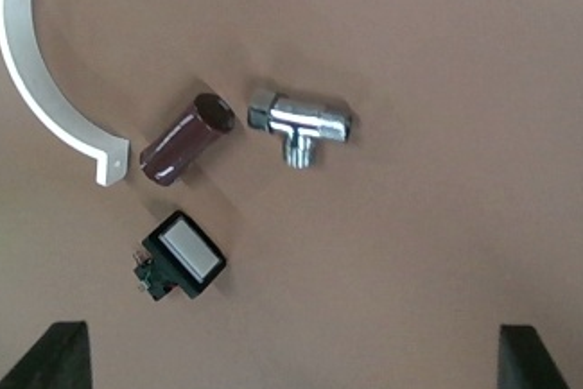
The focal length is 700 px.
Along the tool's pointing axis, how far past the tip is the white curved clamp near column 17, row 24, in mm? The white curved clamp near column 17, row 24 is 284 millimetres ahead.
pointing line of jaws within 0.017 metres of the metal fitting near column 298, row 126 Nope
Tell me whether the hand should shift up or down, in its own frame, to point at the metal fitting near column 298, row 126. Go up.
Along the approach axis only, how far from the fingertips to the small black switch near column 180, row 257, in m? Approx. 0.274 metres.
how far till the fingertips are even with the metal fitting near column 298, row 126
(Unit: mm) 233 millimetres more.
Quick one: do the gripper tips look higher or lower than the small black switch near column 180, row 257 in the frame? In the frame, the gripper tips appear lower than the small black switch near column 180, row 257.
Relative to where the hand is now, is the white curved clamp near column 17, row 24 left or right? I'd say left.
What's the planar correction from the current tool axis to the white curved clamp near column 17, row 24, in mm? Move 194 millimetres left and 86 millimetres up.
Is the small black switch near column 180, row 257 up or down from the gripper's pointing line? You'd move down.
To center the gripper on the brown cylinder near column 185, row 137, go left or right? My answer: left.
